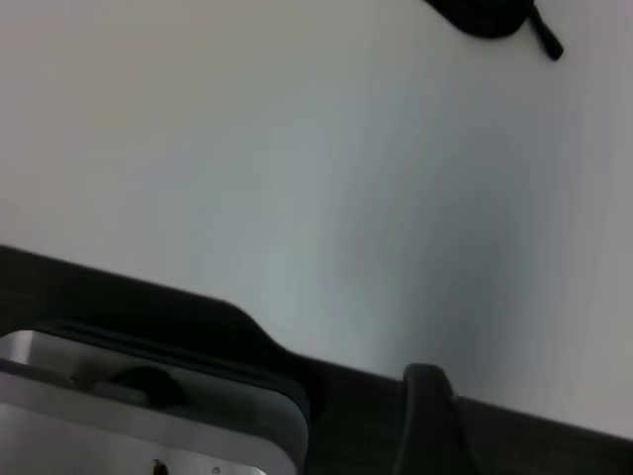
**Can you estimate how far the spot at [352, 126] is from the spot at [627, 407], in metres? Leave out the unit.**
0.279

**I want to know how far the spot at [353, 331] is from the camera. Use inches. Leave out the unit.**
17.0

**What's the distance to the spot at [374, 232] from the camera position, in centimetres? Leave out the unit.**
42.7

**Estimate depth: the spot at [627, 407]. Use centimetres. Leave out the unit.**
43.1

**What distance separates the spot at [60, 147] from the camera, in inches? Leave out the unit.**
16.8

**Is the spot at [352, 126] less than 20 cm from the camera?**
No.

